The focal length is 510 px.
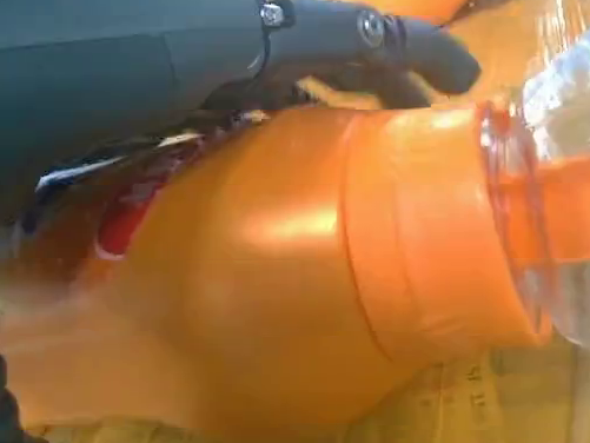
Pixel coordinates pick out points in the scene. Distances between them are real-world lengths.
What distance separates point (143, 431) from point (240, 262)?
97 mm

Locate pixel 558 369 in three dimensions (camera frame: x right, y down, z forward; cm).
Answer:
(6.3, 3.5, 11.2)

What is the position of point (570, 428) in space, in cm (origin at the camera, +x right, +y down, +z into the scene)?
(5.9, 4.5, 10.1)

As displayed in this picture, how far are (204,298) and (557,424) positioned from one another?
0.080 m

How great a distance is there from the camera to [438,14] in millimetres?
326

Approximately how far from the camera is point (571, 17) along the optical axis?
261 millimetres

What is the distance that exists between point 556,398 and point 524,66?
188 mm

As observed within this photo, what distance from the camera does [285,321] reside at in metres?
0.094

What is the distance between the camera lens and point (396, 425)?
0.122 metres

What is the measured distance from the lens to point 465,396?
0.388ft

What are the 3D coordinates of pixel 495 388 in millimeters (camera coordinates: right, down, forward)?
(48, 40, 116)

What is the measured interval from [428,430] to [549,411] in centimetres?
2.8

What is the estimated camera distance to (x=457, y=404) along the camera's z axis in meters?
0.118

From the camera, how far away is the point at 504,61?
0.841ft

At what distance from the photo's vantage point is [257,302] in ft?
0.310

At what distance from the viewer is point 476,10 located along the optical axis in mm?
337
